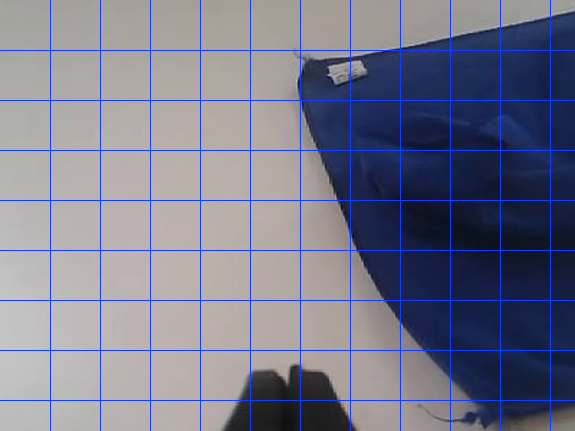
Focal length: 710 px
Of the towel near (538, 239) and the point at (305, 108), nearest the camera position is the towel near (538, 239).
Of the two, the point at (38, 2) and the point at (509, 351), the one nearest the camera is the point at (509, 351).
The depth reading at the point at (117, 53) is 0.57 meters.
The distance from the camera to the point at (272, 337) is 0.40 meters.
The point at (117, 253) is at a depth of 0.45 meters.
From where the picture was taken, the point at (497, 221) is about 0.43 meters away.
